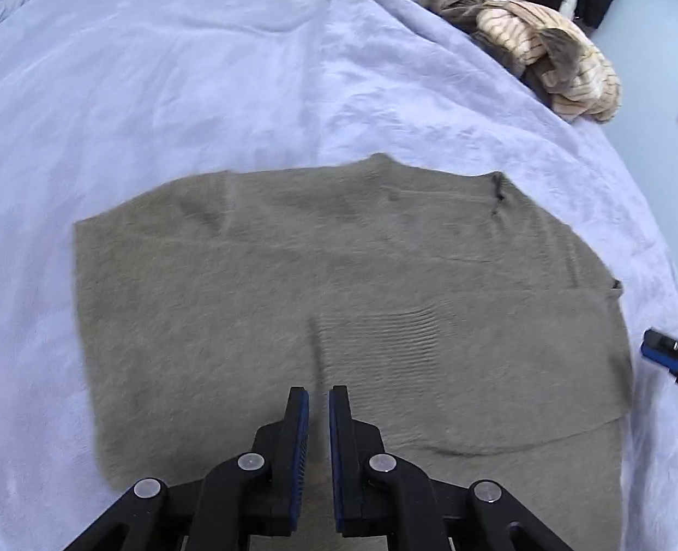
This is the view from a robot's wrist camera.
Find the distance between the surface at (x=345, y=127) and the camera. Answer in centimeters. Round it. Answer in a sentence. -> The image puts the surface at (x=345, y=127) at a depth of 27 cm.
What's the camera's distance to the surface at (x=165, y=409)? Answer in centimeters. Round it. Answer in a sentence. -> Along the camera's viewing axis, the surface at (x=165, y=409) is 14 cm out.
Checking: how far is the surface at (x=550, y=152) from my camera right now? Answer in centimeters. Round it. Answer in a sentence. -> Relative to the camera, the surface at (x=550, y=152) sits at a depth of 34 cm.
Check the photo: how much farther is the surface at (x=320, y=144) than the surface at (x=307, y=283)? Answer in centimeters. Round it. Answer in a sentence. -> The range offset of the surface at (x=320, y=144) beyond the surface at (x=307, y=283) is 6 cm.
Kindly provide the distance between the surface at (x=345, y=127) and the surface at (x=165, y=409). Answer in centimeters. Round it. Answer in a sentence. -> The straight-line distance between the surface at (x=345, y=127) and the surface at (x=165, y=409) is 25 cm.
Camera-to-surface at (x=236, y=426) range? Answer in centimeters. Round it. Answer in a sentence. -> Measured from the camera, the surface at (x=236, y=426) is 15 cm away.
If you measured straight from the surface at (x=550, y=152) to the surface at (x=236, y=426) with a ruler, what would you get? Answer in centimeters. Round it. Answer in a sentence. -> The direct distance between the surface at (x=550, y=152) and the surface at (x=236, y=426) works out to 44 cm.
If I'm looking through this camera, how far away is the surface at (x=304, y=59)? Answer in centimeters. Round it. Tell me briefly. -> The surface at (x=304, y=59) sits 30 cm from the camera.
